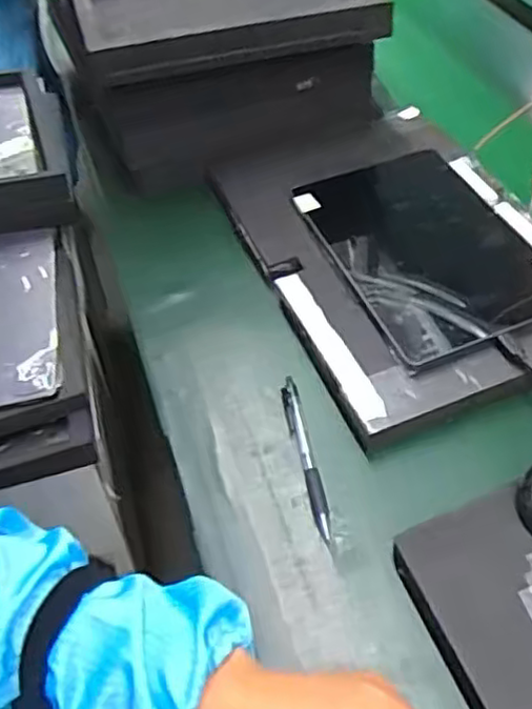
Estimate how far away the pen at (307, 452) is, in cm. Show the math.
Edges: (284, 380), (330, 548)
Actual size across the view ≈ 13.3 cm
Size in the image = sqrt((330 - 284)^2 + (548 - 380)^2) = 174 px
Focal length ≈ 700 px
Distance = focal length * actual size / size in the image = 700 * 13.3 / 174 = 53.5 cm
